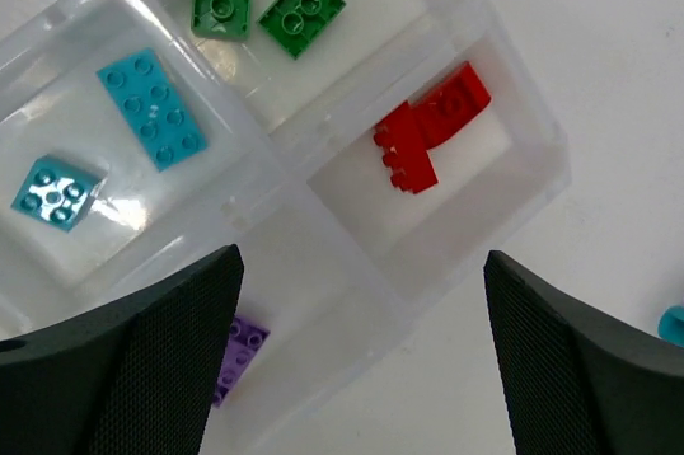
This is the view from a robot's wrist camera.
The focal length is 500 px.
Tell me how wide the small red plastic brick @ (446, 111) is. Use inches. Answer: approx. 1.4 in
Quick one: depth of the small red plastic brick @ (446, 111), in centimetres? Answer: approx. 33.8 cm
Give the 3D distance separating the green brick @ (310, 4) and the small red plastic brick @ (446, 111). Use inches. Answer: approx. 4.4 in
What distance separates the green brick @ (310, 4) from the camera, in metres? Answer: approx. 0.303 m
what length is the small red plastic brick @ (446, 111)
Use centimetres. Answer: approx. 5.5 cm
